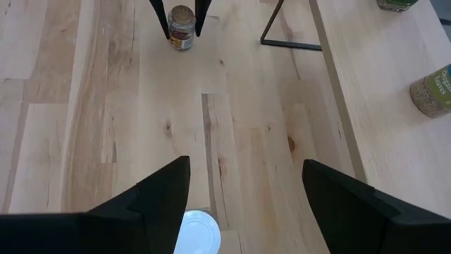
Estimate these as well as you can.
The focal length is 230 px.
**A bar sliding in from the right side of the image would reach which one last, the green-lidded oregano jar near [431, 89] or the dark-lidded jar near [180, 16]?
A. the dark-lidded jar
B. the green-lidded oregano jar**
A

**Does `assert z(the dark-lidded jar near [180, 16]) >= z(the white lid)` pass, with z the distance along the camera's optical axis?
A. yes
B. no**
A

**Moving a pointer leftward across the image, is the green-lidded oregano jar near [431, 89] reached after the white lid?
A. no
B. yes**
A

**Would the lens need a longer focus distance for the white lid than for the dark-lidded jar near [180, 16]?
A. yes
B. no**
B

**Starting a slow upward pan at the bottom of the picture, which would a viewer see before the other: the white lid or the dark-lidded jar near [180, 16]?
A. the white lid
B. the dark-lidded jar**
A

